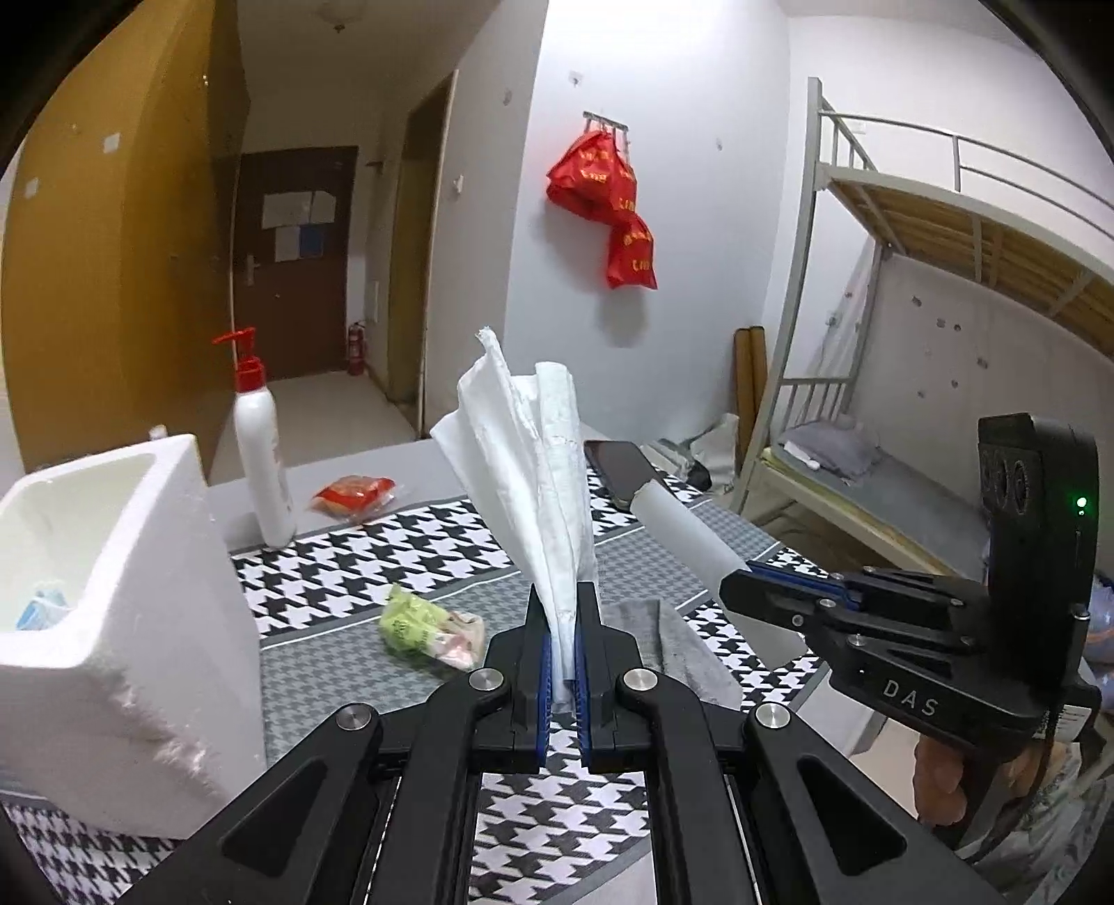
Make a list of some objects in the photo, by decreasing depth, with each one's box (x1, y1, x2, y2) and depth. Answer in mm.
- red fire extinguisher: [347, 322, 366, 376]; 3221 mm
- gray cloth: [778, 415, 882, 478]; 1396 mm
- red plastic bag: [606, 214, 657, 290]; 1348 mm
- red plastic bag: [547, 129, 636, 224]; 1102 mm
- black smartphone: [584, 440, 658, 511]; 535 mm
- red snack package: [313, 475, 396, 521]; 390 mm
- gray cloth: [600, 599, 744, 710]; 284 mm
- white pump bottle: [214, 326, 296, 549]; 284 mm
- green snack wrapper: [379, 585, 485, 670]; 256 mm

